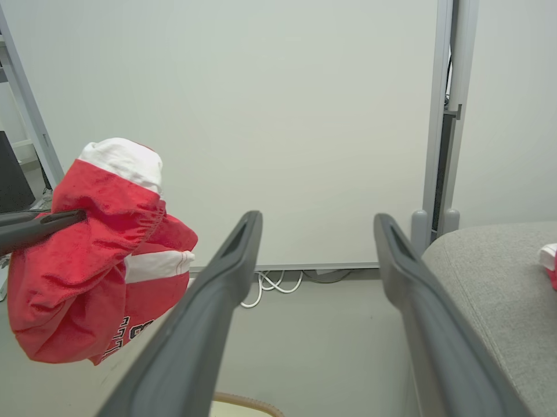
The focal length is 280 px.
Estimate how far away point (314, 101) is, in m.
0.64
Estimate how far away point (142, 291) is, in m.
0.24
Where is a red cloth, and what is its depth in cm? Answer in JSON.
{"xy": [97, 280], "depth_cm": 18.9}
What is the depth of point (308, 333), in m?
0.71
